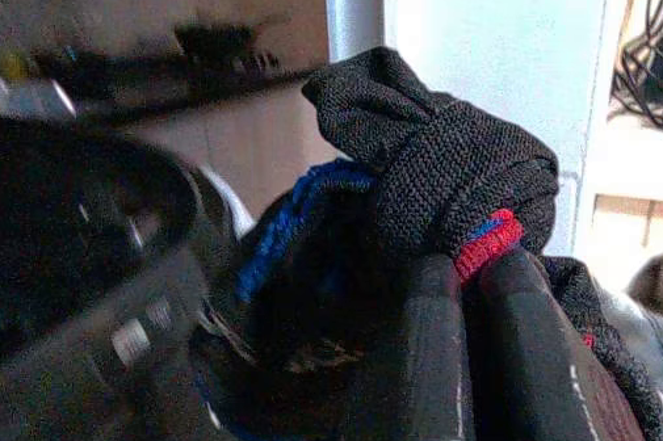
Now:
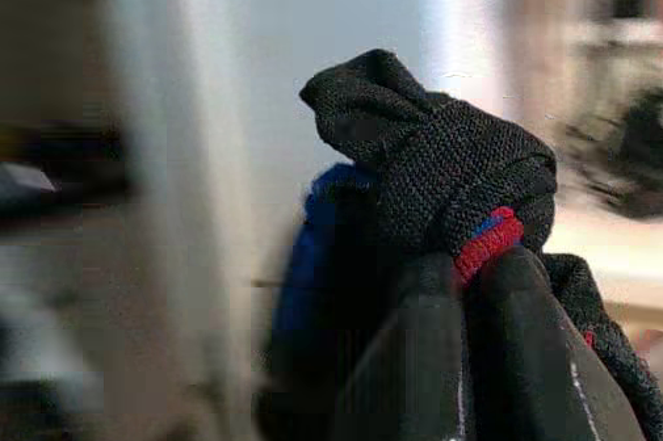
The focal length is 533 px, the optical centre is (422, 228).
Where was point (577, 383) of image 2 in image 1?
on the gripper
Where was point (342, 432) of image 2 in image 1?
on the gripper
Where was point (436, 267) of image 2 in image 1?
on the gripper
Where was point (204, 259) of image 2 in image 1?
hidden
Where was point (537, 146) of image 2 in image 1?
on the gripper
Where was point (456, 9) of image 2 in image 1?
out of view
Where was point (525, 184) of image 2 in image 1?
on the gripper
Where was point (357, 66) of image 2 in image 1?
on the gripper
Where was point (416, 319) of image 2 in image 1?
on the gripper
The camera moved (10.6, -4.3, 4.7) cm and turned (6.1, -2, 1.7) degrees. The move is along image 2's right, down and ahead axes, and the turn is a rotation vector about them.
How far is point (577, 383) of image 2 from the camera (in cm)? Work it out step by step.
In image 1: it moves with the camera, so can't triangulate
Estimated depth ≈ 6.1 cm
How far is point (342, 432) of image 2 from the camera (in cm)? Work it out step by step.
In image 1: it moves with the camera, so can't triangulate
Estimated depth ≈ 6.4 cm
